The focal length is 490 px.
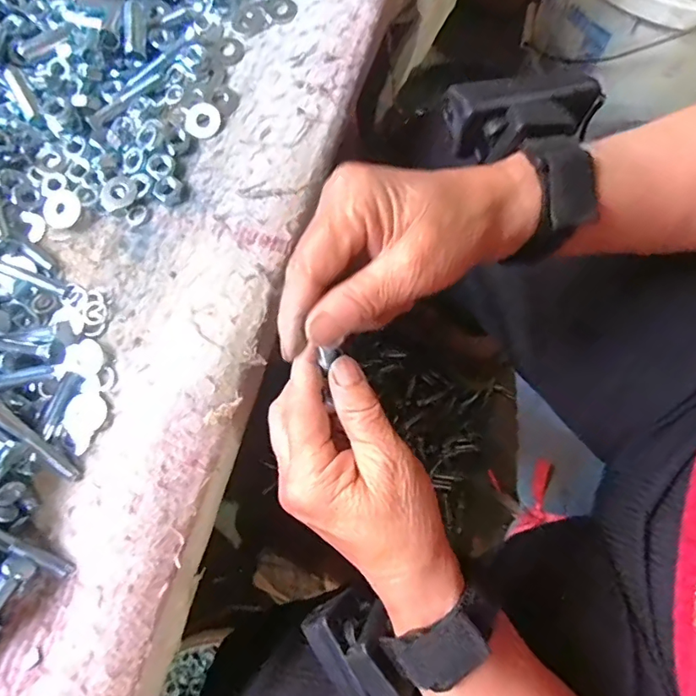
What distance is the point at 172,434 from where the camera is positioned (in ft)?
0.85

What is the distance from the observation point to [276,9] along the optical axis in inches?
13.22

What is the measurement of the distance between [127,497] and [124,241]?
151 mm

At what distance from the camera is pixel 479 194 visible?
21.1cm

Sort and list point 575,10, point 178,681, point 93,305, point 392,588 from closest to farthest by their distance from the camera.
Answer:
point 392,588 < point 93,305 < point 178,681 < point 575,10

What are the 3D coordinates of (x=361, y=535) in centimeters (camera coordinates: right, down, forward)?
(0.6, 8.2, 21.4)

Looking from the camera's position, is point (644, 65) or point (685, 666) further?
point (644, 65)

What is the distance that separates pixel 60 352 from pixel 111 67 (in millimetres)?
194

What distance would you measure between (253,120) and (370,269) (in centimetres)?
16.9

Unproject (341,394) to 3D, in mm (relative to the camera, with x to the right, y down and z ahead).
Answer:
(-3, 22, 232)

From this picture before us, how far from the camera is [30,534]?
0.836 feet

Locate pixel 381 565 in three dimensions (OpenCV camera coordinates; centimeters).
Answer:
(1.5, 9.7, 21.6)

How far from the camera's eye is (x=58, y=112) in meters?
0.30

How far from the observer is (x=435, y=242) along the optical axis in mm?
201

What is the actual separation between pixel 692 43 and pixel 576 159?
1.788ft

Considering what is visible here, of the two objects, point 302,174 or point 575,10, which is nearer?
point 302,174

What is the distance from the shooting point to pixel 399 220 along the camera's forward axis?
202mm

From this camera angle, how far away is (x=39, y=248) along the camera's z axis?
29.7 centimetres

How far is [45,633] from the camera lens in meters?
0.24

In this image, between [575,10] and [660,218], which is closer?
[660,218]

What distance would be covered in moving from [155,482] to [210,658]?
38.0 centimetres

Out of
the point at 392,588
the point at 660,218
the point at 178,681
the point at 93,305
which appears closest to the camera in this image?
the point at 392,588

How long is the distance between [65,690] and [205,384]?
0.507 feet
